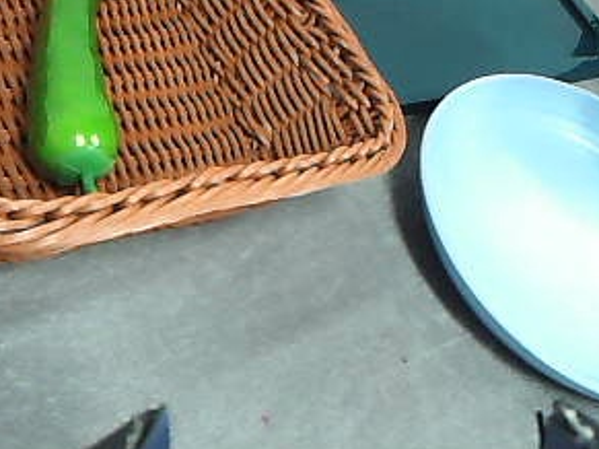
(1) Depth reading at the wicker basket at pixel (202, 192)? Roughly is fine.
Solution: 32 cm.
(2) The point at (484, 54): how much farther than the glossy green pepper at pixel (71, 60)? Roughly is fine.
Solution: 18 cm.
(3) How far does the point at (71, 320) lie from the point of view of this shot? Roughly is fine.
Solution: 35 cm.
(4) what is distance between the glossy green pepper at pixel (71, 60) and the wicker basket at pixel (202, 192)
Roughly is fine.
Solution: 8 cm.
